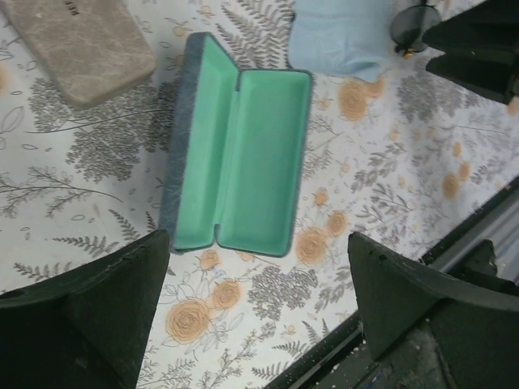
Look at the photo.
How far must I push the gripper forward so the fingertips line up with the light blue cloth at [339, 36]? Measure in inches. 10.9 inches.
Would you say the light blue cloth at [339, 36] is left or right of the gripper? Right.
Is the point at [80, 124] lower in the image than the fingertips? No.
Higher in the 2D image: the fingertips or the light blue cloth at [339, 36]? The light blue cloth at [339, 36].
